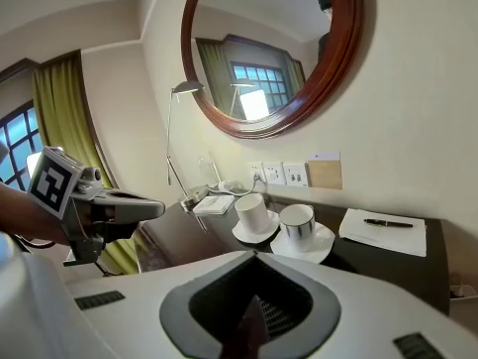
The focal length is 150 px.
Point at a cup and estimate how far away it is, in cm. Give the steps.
Location: (296, 218)
Edge pixels: (281, 228), (314, 228)
Size in the image = 314 - 281 = 33 px
Real size ≈ 6.7 cm
Depth = focal length * real size / size in the image = 150 * 6.7 / 33 = 30.5 cm
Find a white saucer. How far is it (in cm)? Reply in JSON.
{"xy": [320, 248], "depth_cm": 30.8}
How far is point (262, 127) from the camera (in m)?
0.489
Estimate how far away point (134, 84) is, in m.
1.003
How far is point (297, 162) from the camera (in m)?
0.483
